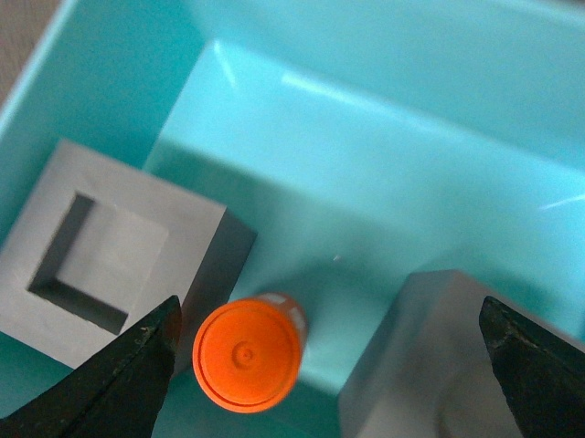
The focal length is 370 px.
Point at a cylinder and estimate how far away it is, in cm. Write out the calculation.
Location: (248, 354)
Edges: (248, 297), (248, 412)
Size in the image = 412 - 297 = 115 px
Actual size ≈ 4.6 cm
Distance from the camera = focal length * actual size / size in the image = 370 * 4.6 / 115 = 14.8 cm
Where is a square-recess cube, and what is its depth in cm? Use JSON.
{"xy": [109, 261], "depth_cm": 17.5}
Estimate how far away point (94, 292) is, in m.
0.173
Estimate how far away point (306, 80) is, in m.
0.250
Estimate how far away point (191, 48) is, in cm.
24.8
